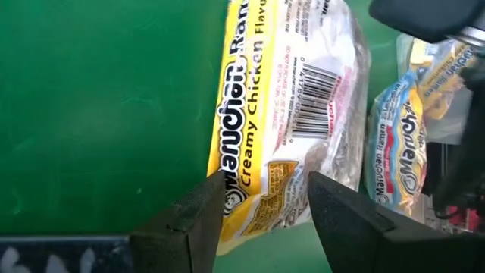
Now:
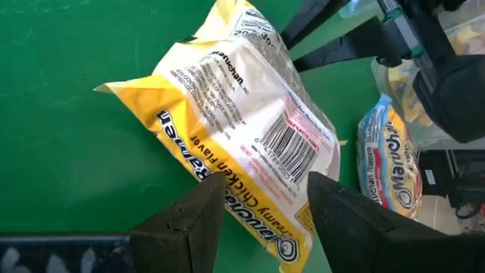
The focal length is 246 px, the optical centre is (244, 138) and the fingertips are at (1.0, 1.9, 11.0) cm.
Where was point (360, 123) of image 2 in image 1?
[377, 97]
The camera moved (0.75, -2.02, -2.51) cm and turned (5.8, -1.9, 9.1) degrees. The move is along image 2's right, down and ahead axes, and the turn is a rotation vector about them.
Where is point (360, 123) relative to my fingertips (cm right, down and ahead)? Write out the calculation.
In image 1: (377, 97)
Lens distortion: small
Corrected for the turn = (377, 97) rotated by (-5.8, 1.9, -9.1) degrees = (379, 101)
Shift in y = 101 - 123 = -22 px
Pixels from centre = 101 - 138 = -37 px
Depth = (focal length * move down - pixels from centre * move ahead) / shift = (246 * (-2.02) - (-37) * (-2.51)) / (-22) = (-496.92 - 92.87) / (-22) = -589.79 / (-22) = 26.8 cm
Right of the camera = (x - centre x) * depth / focal length = (360 - 244) * 26.8 / 246 = 12.6 cm
Down from the camera = (y - centre y) * depth / focal length = (123 - 138) * 26.8 / 246 = -1.6 cm
From the fingertips = (right, down, depth) - fingertips = (12.6, -1.6, 26.8) - (1.0, 1.9, 11.0) = (11.6, -3.5, 15.8) cm
Would the fingertips close on that exact spot? no
